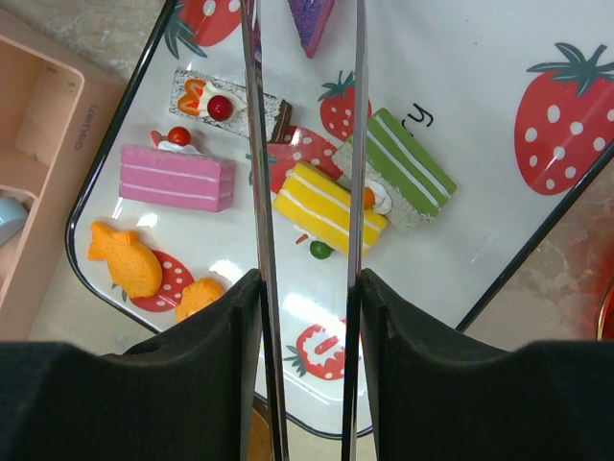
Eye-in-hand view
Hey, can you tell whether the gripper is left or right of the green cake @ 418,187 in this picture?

left

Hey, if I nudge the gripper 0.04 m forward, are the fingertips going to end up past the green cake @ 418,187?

no

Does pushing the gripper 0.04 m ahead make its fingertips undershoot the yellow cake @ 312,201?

yes

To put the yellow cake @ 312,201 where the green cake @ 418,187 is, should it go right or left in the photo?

right

